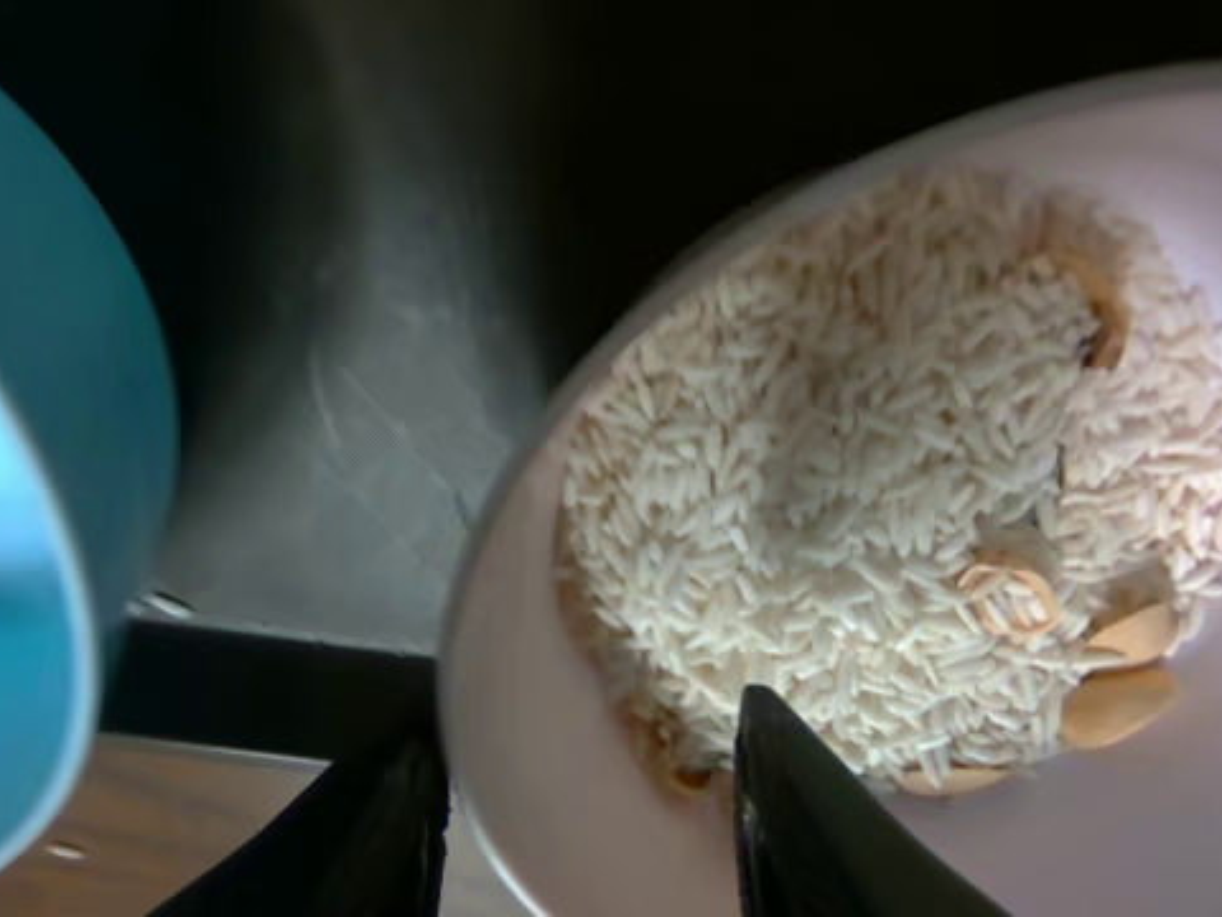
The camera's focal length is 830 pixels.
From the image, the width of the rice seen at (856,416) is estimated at 9.2 cm.
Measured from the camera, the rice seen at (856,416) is 10.7 cm away.
